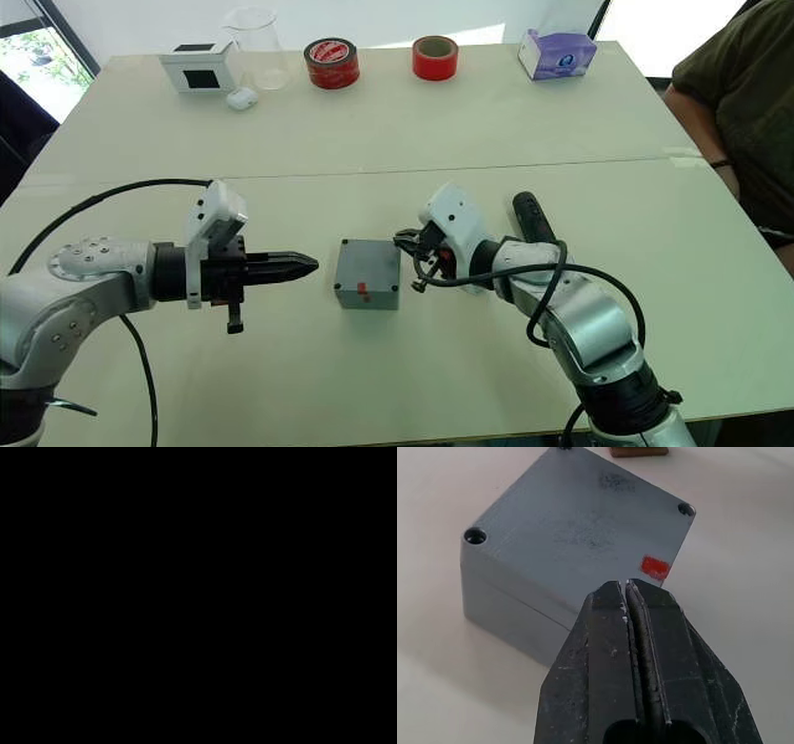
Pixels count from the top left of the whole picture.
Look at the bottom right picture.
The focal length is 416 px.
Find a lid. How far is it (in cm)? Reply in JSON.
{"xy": [583, 515], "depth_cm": 16.3}
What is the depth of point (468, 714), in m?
0.160
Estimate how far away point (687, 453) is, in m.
0.287
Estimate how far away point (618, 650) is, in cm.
6.7
